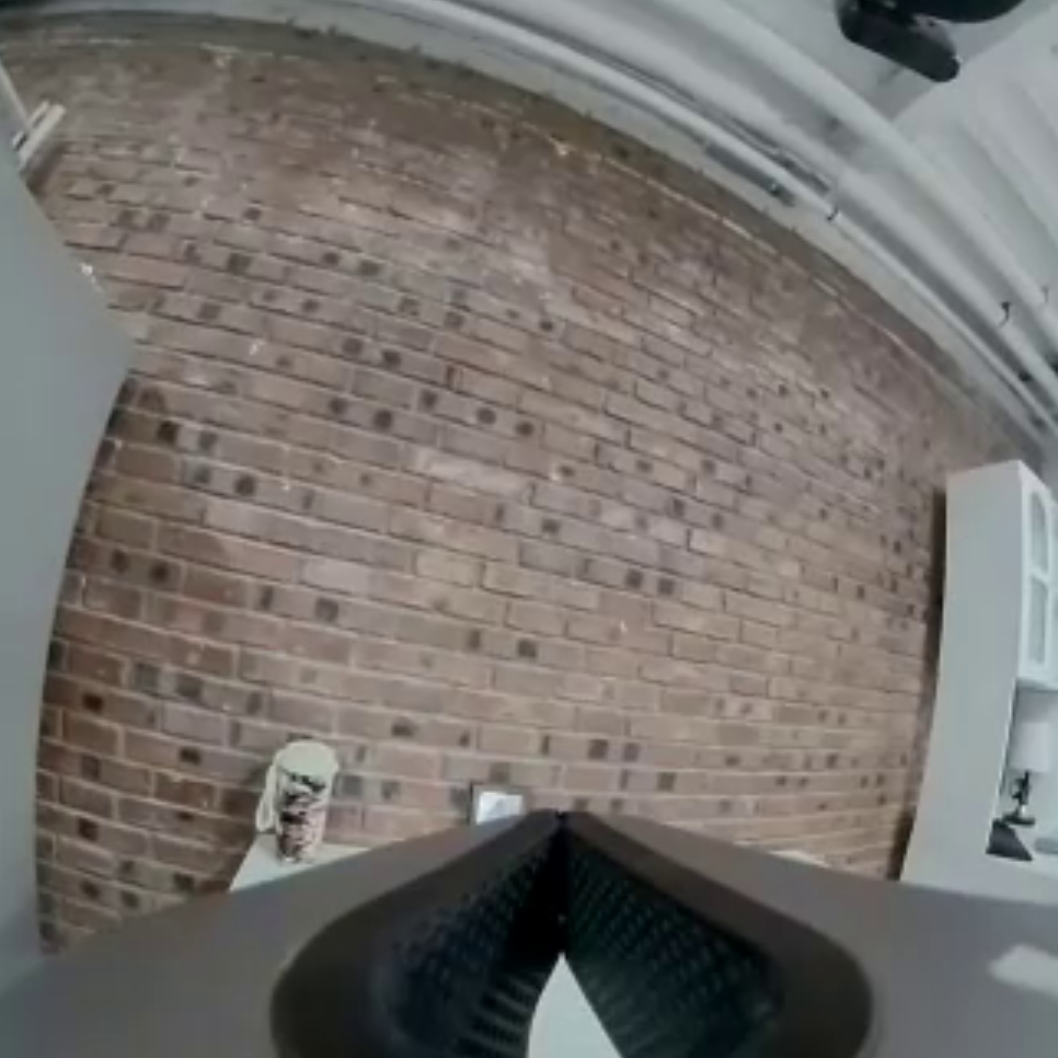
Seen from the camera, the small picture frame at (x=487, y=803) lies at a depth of 83 cm.
